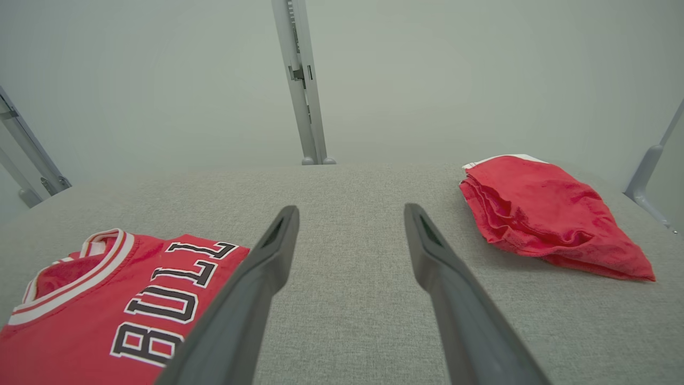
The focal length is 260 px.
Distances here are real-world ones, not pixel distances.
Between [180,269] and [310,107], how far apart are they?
57.9 cm

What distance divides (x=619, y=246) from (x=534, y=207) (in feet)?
0.24

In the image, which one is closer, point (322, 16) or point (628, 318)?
point (628, 318)

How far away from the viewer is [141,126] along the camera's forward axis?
2.723 feet

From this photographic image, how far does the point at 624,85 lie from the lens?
59.1cm

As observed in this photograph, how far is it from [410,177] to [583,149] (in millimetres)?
608

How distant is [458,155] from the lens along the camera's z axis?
737 millimetres

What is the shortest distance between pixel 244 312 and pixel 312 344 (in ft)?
0.58

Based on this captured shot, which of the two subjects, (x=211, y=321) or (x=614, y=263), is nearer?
(x=211, y=321)

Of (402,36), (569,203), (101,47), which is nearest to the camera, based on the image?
(569,203)

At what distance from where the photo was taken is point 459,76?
0.63 metres

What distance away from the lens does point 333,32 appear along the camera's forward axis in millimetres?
618

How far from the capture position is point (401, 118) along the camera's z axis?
2.321 feet

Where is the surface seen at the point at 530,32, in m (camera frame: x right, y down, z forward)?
(0.415, -0.352, 0.564)

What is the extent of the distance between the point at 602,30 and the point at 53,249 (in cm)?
108.1

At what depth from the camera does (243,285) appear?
72mm

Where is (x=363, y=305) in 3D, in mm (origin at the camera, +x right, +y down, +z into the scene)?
(19, 102, 237)

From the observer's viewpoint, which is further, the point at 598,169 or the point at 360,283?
the point at 598,169

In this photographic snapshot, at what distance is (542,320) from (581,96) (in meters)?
0.67

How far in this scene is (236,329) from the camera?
6.2cm

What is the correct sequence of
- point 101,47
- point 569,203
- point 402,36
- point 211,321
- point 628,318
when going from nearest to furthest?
point 211,321 → point 628,318 → point 569,203 → point 402,36 → point 101,47

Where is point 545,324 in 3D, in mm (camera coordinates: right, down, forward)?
(165, 106, 208)

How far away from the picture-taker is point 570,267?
9.65 inches
